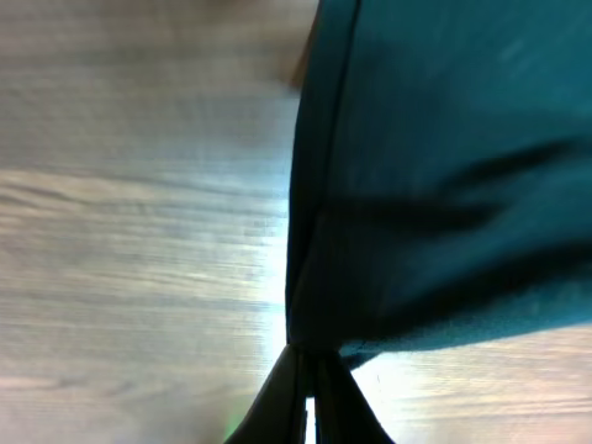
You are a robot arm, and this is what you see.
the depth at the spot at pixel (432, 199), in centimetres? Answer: The depth of the spot at pixel (432, 199) is 15.6 cm.
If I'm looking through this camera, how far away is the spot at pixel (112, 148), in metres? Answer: The distance between the lens and the spot at pixel (112, 148) is 0.139 m.
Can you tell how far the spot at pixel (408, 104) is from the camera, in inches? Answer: In camera coordinates, the spot at pixel (408, 104) has a depth of 5.1 in.
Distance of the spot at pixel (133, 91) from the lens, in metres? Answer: Along the camera's viewing axis, the spot at pixel (133, 91) is 0.125 m out.
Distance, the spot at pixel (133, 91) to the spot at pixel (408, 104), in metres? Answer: The spot at pixel (133, 91) and the spot at pixel (408, 104) are 0.087 m apart.
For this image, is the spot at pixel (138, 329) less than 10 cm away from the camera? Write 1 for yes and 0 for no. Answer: 0
